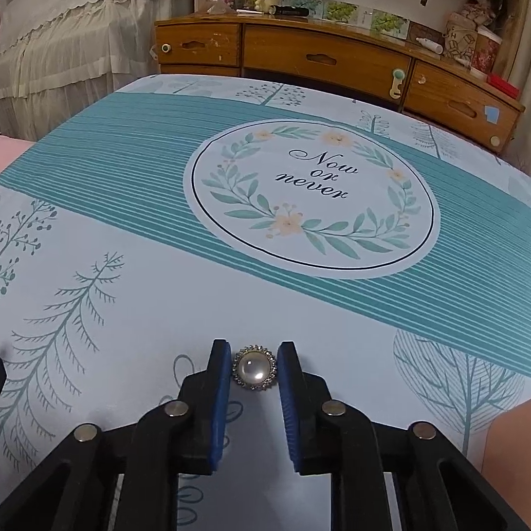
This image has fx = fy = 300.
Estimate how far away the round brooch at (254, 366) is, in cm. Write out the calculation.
True span ≈ 1.9 cm
Edges: (254, 345), (254, 389)
Apparent span = 389 - 345 = 44 px
Depth = focal length × true span / apparent span = 300 × 1.9 / 44 = 13.0 cm
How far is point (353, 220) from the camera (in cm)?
18.5
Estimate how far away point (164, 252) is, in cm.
16.4
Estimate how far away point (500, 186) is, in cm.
24.1
